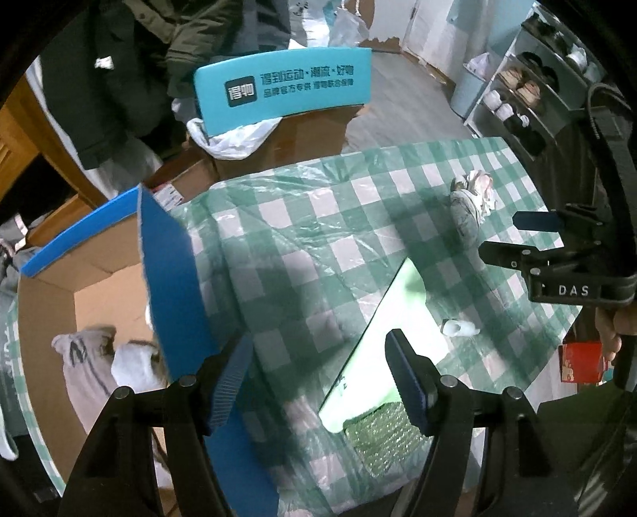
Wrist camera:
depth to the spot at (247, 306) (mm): 225
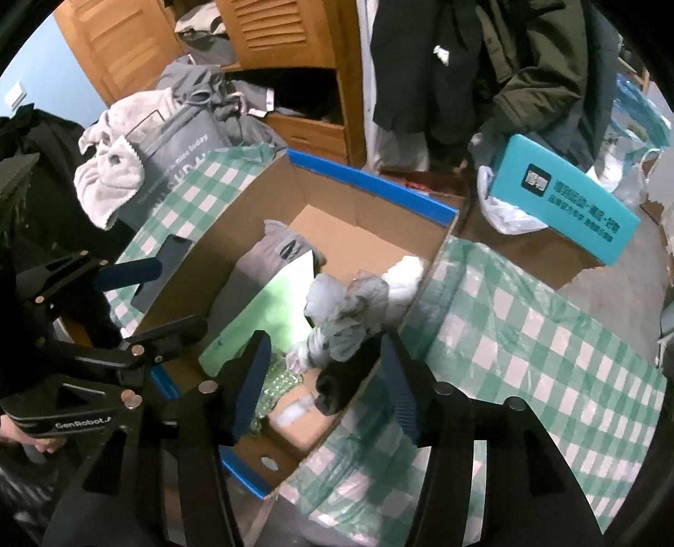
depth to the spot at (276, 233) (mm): 311
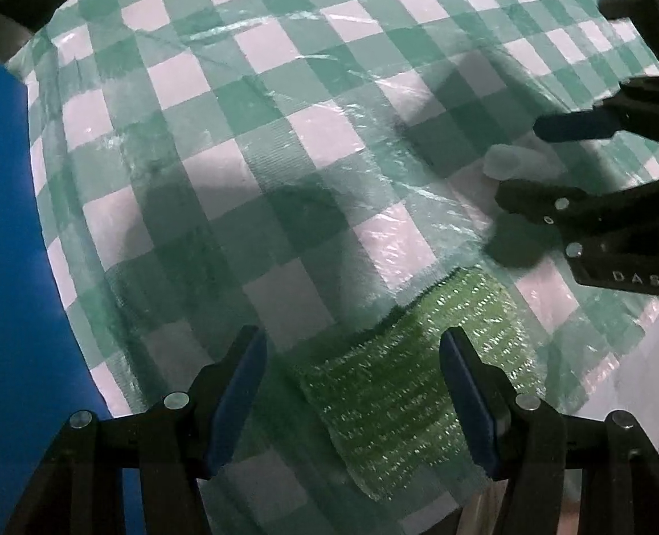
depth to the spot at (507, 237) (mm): 173
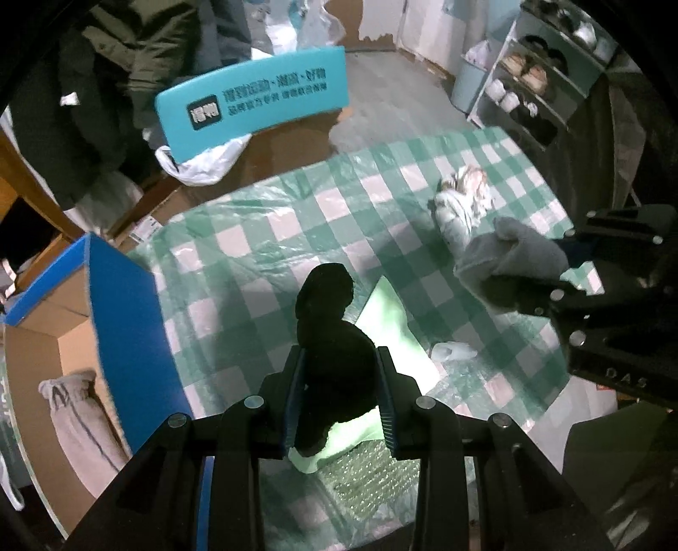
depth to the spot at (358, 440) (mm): 205
